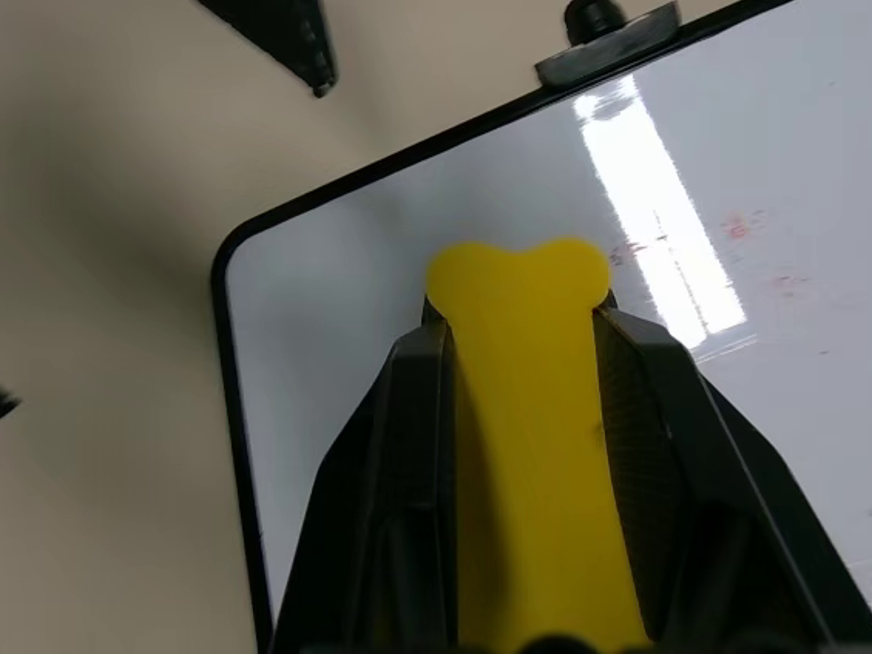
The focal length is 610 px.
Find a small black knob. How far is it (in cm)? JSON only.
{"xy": [593, 14], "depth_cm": 12.8}
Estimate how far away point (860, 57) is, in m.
0.116
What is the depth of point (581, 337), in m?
0.099
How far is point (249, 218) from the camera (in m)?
0.150
